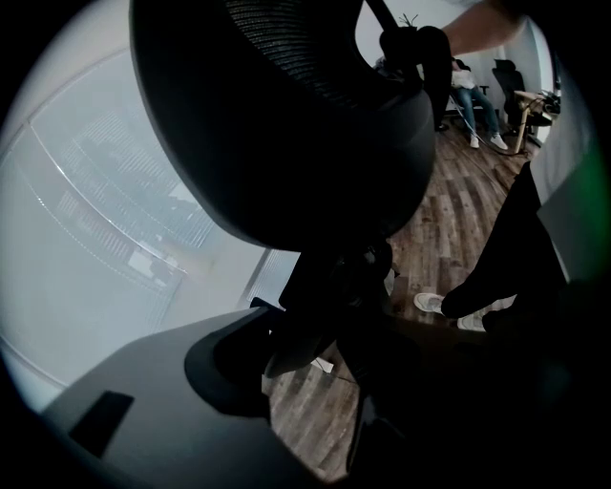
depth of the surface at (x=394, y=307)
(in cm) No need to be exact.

~86 cm

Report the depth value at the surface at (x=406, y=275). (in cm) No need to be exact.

~92 cm

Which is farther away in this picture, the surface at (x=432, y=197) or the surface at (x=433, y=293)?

the surface at (x=432, y=197)

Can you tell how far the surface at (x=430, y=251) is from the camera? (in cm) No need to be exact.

~90 cm

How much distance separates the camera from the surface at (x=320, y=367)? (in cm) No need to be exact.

~85 cm

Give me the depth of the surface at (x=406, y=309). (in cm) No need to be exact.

~80 cm

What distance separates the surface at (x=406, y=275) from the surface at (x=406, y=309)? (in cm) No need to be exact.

~25 cm

